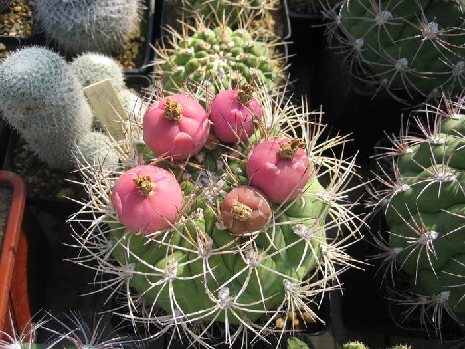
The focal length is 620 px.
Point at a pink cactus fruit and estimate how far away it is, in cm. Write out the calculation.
Location: (147, 199)
Endpoints: (111, 195), (181, 202)
Apparent size = sqrt((181 - 111)**2 + (202 - 195)**2) = 70 px
Actual size ~ 2.4 cm
Distance from the camera = focal length * actual size / apparent size = 620 * 2.4 / 70 = 21.3 cm
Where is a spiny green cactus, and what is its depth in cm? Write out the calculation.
Location: (428, 211)
Endpoints: (428, 108), (434, 327)
Apparent size = sqrt((434 - 428)**2 + (327 - 108)**2) = 219 px
Actual size ~ 9.3 cm
Distance from the camera = focal length * actual size / apparent size = 620 * 9.3 / 219 = 26.3 cm
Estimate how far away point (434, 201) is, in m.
0.253
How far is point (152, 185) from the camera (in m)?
0.207
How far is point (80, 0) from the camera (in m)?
0.340
